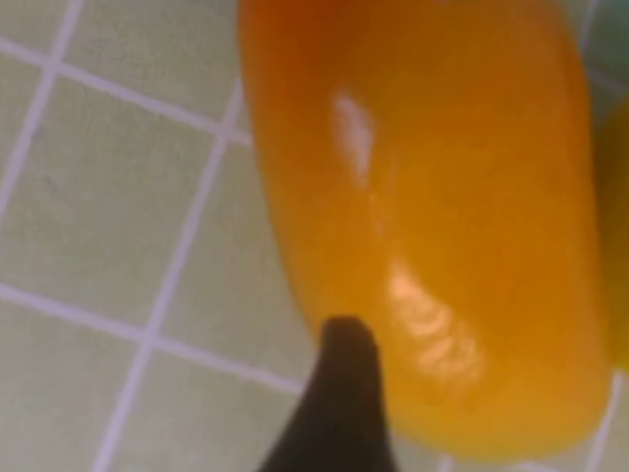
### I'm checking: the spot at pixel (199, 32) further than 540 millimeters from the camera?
no

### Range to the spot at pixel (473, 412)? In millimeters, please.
Looks like 189 millimeters.

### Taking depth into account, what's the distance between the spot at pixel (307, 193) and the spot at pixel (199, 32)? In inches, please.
Roughly 2.2 inches in a straight line.

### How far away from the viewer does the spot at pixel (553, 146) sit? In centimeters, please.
Approximately 19.0 centimeters.

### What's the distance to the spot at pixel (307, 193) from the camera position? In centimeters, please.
It's about 18.7 centimeters away.

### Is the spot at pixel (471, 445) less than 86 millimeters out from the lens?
no

